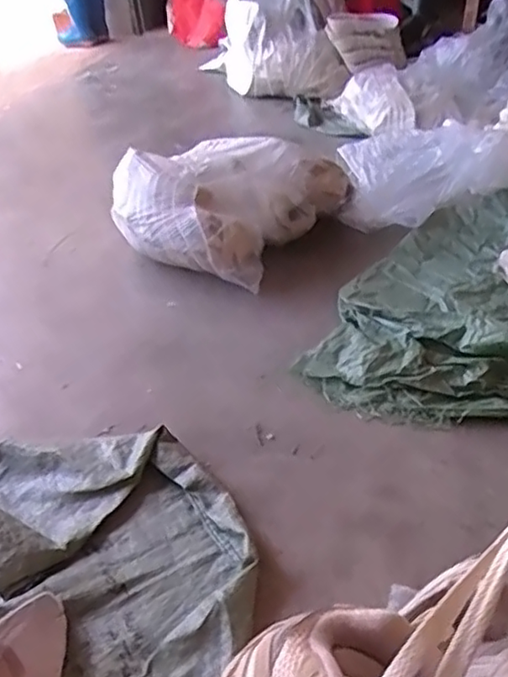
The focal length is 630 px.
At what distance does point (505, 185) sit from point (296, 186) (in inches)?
20.78

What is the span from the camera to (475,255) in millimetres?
1402

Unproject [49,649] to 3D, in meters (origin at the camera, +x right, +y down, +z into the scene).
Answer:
(-0.252, 0.385, 0.773)

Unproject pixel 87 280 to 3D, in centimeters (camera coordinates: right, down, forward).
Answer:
(-38.4, -13.4, 148.3)

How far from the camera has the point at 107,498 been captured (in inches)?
37.51

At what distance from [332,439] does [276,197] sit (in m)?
0.608

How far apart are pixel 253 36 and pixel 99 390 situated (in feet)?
5.401

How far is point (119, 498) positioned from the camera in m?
0.951

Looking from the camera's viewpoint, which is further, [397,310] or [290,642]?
[397,310]

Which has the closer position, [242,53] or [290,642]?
[290,642]

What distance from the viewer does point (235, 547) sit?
87.5 cm

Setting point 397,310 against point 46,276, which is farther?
point 46,276

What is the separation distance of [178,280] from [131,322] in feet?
0.617

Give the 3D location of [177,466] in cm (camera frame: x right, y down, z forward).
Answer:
(-11.9, 19.9, 97.9)

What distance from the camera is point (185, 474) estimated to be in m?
0.968

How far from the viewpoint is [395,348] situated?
1.138 m

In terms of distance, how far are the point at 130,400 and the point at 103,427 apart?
2.90 inches

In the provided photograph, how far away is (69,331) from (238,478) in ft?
1.722

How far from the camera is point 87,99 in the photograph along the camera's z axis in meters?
2.237

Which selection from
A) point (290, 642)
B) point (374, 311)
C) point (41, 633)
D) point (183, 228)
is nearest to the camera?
point (290, 642)

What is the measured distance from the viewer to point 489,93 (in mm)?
1980

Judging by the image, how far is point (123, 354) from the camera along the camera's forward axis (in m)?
1.238

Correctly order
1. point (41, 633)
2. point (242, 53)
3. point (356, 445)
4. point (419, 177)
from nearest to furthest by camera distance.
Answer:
point (41, 633)
point (356, 445)
point (419, 177)
point (242, 53)
